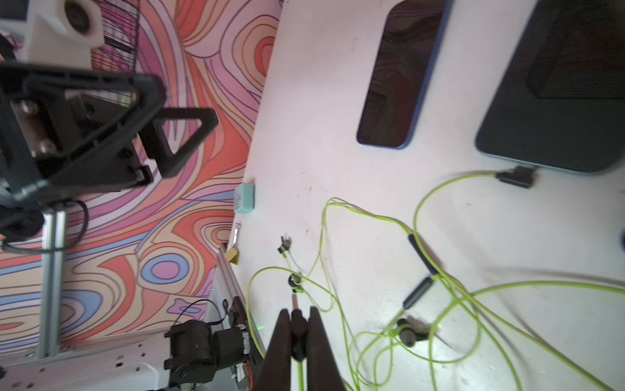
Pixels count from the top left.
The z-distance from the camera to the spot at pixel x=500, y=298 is 6.1 inches.
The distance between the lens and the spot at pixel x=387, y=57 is 10.0 inches.
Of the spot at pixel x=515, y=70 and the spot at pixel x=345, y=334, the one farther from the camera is the spot at pixel x=345, y=334.
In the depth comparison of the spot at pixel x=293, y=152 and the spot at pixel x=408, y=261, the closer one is the spot at pixel x=408, y=261.
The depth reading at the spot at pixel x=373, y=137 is 10.1 inches.
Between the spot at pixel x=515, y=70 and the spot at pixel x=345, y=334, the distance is 11.0 inches.
